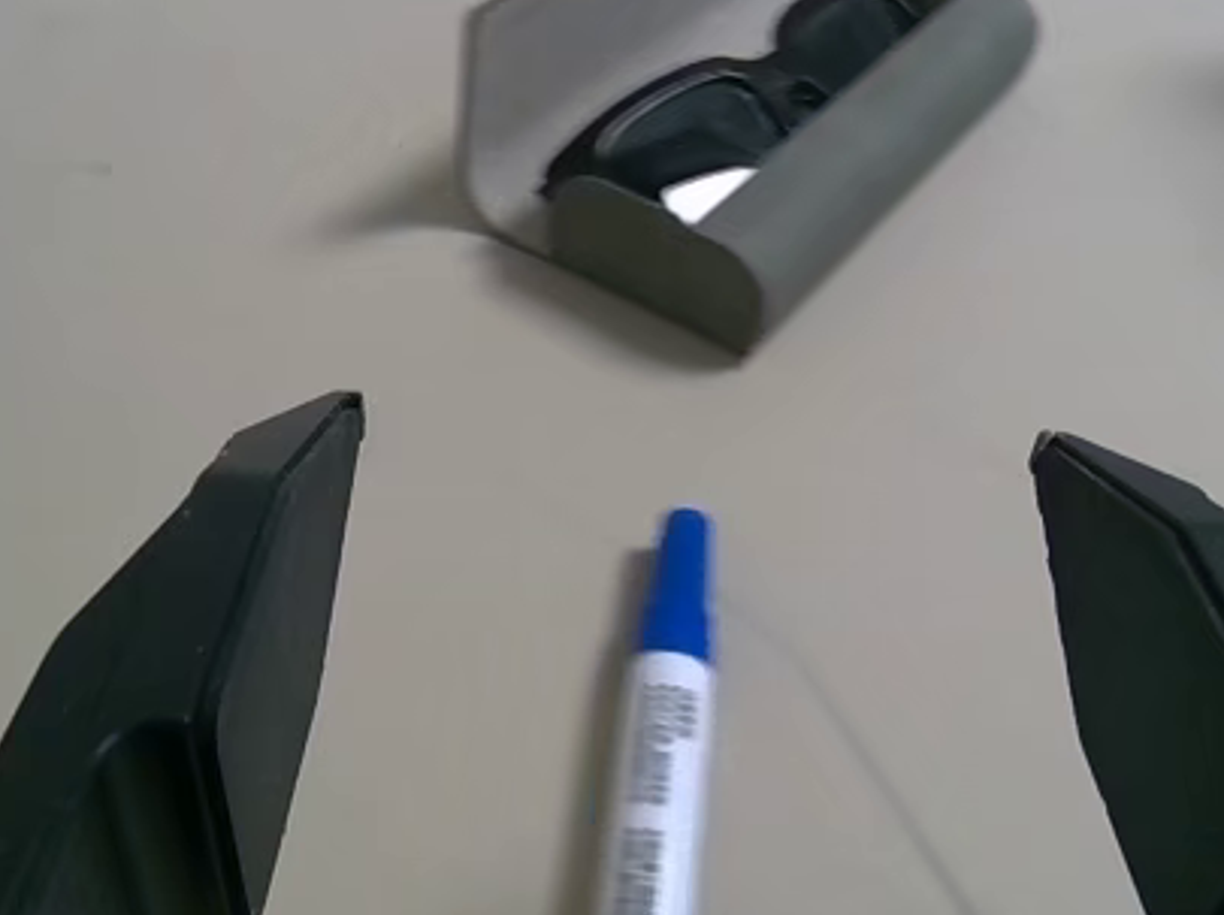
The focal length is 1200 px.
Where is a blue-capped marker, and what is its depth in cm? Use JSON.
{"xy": [651, 856], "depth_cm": 17.6}
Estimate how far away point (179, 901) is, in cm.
8.3
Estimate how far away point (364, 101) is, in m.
0.33
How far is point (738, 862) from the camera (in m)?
0.19
